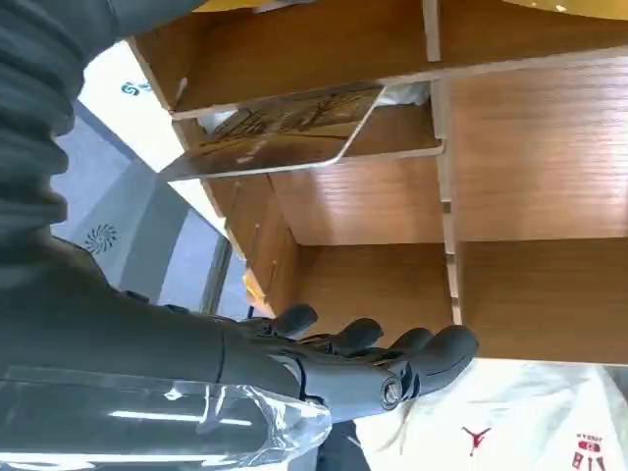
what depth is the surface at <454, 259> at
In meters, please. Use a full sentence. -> The surface at <454, 259> lies at roughly 0.167 m from the camera.
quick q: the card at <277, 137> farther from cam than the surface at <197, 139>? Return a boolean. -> False
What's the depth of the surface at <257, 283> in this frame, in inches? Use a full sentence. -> The surface at <257, 283> appears at a camera distance of 8.4 in.
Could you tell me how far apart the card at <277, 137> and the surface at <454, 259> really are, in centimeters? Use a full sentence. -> The straight-line distance between the card at <277, 137> and the surface at <454, 259> is 9.2 cm.
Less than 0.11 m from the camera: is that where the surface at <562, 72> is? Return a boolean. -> False
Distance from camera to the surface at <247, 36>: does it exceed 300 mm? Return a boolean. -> False
